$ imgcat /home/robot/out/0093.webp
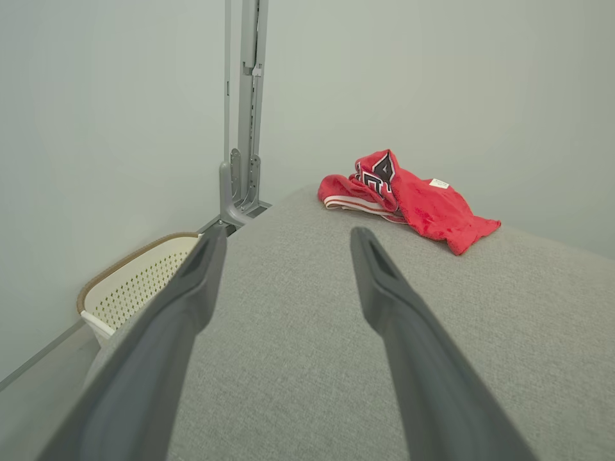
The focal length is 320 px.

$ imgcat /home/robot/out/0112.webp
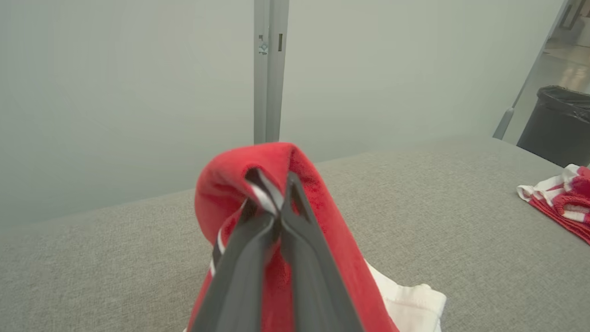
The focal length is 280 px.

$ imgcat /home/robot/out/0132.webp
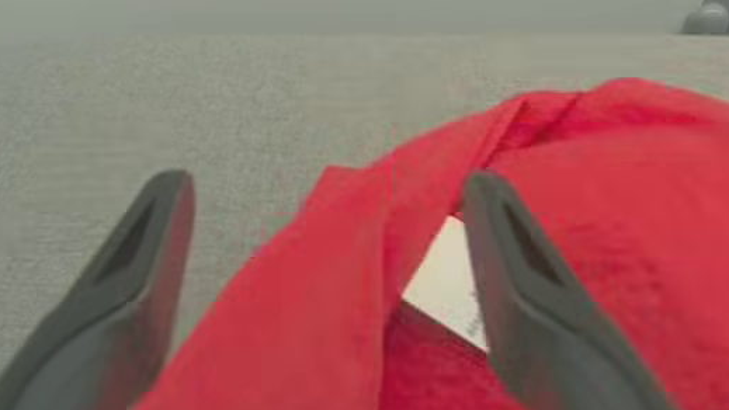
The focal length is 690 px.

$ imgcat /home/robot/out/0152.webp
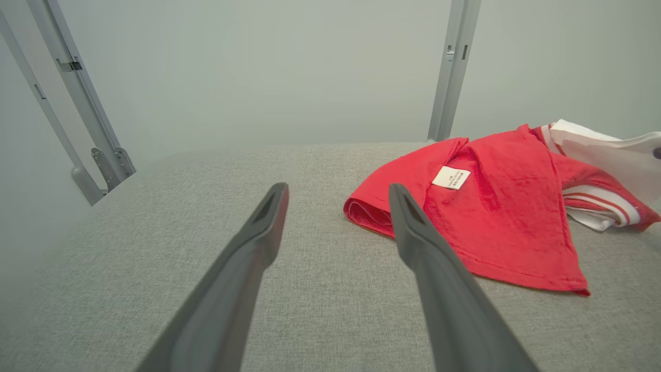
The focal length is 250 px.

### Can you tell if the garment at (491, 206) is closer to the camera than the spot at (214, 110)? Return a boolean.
true

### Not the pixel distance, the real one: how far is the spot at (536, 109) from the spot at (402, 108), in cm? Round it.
41 cm

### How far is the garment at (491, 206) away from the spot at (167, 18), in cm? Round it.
78 cm

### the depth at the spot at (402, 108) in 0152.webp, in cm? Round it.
73 cm

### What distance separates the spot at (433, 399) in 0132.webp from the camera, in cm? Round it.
18 cm

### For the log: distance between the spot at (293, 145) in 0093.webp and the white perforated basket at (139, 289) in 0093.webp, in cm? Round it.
57 cm

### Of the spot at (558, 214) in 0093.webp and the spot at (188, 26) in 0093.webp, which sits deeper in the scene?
the spot at (558, 214) in 0093.webp

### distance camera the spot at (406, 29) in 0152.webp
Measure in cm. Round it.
62 cm

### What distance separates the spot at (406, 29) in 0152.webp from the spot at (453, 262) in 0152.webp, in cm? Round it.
69 cm

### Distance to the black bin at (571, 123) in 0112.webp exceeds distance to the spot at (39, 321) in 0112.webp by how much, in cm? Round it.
82 cm

